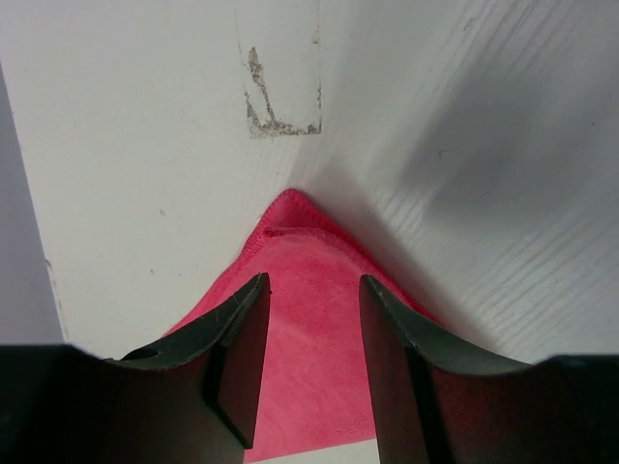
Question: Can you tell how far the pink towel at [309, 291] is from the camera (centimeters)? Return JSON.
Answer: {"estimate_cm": 21.6}

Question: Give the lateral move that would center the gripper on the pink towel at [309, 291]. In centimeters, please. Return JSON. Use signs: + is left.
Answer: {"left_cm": 0.3}

